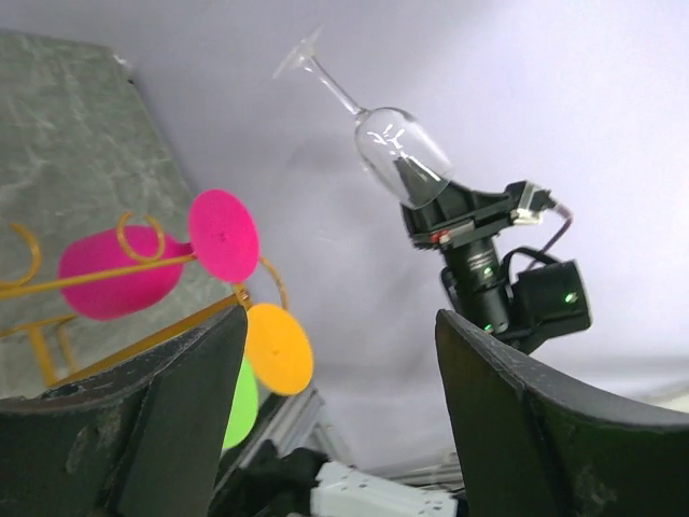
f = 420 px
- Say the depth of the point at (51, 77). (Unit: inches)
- Roughly 25.0 inches from the viewpoint.
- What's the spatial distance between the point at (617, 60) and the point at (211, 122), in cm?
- It's about 67.3 centimetres.
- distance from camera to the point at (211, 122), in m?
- The camera is 0.801 metres from the point at (211, 122).
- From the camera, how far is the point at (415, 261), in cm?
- Roughly 76.8 centimetres.
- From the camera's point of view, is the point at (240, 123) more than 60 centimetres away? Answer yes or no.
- yes
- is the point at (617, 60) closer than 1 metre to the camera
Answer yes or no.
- yes
